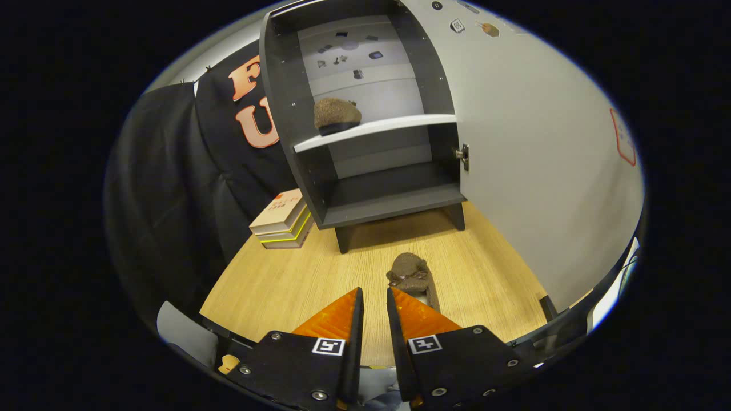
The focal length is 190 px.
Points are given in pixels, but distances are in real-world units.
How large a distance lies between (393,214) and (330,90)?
501 mm

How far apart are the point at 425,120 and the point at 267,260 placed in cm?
60.2

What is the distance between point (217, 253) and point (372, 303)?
0.921 metres

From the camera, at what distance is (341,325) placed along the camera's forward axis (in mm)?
89

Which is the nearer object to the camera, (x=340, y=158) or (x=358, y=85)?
(x=358, y=85)

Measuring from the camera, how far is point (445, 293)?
0.976 feet

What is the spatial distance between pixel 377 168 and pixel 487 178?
1.423 ft

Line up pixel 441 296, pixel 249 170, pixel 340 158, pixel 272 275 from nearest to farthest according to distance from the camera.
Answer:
pixel 441 296 < pixel 272 275 < pixel 340 158 < pixel 249 170

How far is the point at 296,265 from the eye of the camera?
0.473m

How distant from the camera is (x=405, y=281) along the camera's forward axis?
0.914 ft

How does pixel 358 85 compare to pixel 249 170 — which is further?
pixel 249 170

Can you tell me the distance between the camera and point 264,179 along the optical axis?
0.815 metres

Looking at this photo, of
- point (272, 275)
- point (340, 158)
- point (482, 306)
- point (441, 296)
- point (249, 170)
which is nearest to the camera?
point (482, 306)

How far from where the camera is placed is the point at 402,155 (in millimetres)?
622

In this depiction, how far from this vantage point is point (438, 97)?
0.361 metres

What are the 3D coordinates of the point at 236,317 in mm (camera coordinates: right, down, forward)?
(-346, 309, 312)

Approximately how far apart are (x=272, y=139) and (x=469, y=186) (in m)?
0.795

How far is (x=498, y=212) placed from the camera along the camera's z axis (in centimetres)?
25.6

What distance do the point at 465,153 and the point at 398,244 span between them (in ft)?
0.950

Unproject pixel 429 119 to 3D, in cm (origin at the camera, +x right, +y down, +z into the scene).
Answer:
(10.6, -19.6, 28.9)

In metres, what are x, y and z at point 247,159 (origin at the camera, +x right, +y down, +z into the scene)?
(-0.612, -0.305, 0.749)

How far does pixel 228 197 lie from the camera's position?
816 mm

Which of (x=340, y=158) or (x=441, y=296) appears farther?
(x=340, y=158)
